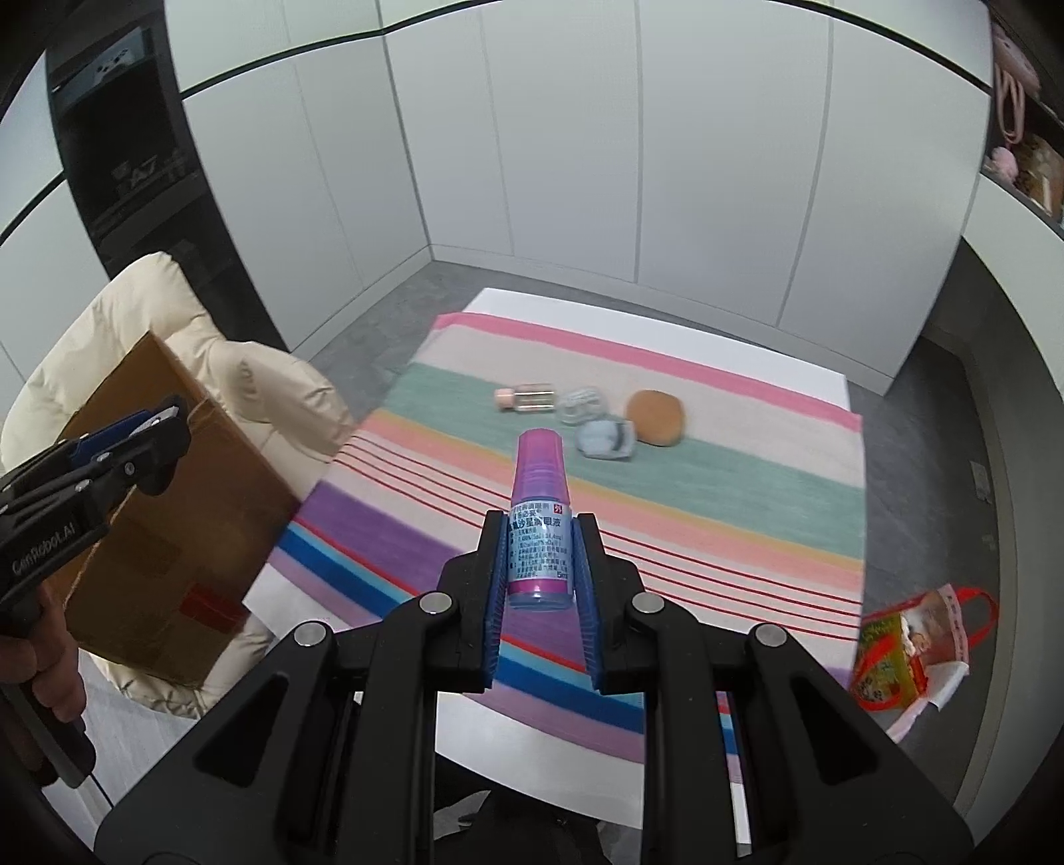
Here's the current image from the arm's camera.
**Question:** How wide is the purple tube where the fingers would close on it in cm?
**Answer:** 1.7

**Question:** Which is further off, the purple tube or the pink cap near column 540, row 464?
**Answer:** pink cap

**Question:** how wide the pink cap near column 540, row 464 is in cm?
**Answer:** 1.5

